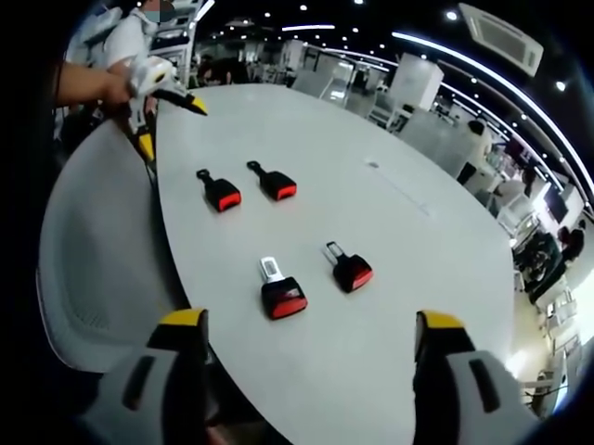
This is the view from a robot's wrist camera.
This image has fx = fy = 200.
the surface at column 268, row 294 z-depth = 0.230 metres.
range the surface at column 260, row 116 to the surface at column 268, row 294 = 0.742 metres.
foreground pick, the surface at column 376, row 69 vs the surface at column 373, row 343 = The surface at column 373, row 343.
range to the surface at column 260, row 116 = 0.715 metres.
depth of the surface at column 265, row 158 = 0.478 metres.
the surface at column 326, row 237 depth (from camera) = 0.339 metres.
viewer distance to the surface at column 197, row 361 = 0.062 metres.
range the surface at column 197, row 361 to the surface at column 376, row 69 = 5.491 metres.
